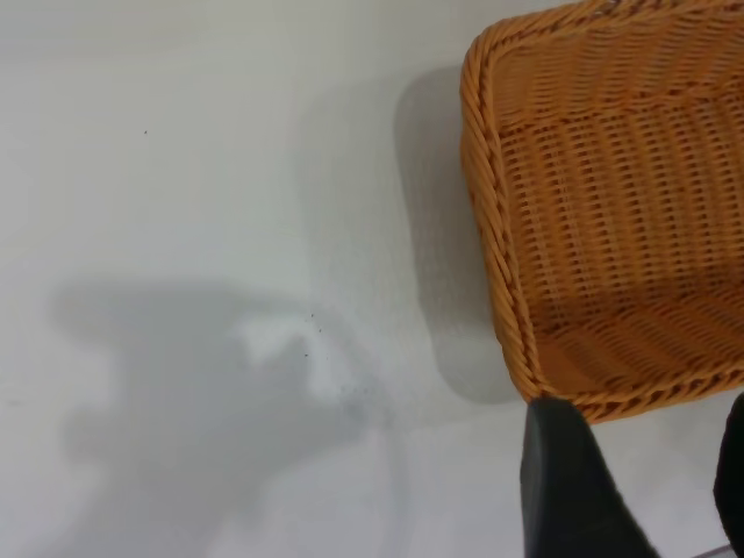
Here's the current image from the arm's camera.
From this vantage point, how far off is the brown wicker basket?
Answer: Approx. 44.5 cm
